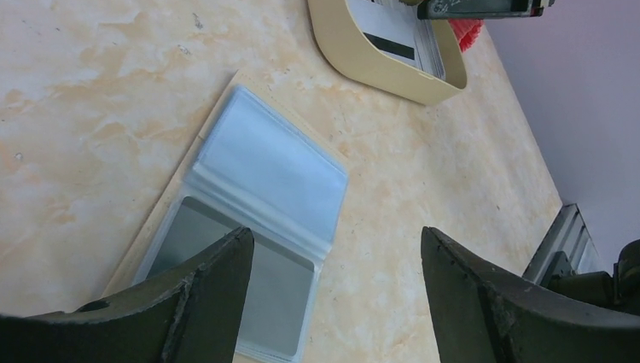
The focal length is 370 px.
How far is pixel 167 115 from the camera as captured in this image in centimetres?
19.7

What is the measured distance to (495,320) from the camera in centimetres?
7.7

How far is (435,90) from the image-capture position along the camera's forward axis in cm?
35.4

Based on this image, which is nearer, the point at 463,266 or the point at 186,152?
the point at 463,266

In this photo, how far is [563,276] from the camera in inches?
18.32

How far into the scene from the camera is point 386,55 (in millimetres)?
281

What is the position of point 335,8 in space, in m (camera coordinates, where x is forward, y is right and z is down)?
(0.274, 0.012, -0.128)

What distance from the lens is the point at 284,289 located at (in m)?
0.200

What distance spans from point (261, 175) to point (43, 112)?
0.102 meters

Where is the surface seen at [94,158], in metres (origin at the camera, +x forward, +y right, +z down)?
(0.168, -0.100, -0.010)

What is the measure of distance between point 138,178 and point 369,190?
6.60 inches

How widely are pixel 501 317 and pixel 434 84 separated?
0.981 feet

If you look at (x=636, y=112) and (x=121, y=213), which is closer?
(x=121, y=213)

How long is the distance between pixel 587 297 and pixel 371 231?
12.76 inches

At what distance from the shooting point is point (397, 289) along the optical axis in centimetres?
27.3

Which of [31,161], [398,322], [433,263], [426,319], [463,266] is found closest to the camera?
[463,266]

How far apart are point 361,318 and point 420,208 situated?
0.411ft

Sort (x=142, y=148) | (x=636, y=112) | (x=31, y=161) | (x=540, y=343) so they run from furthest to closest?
(x=636, y=112) → (x=142, y=148) → (x=31, y=161) → (x=540, y=343)

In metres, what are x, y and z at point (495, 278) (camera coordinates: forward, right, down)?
(0.090, 0.044, 0.024)

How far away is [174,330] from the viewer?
0.258 ft

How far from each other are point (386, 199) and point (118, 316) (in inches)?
9.99

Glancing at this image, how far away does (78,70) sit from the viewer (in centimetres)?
17.5

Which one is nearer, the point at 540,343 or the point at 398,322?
the point at 540,343
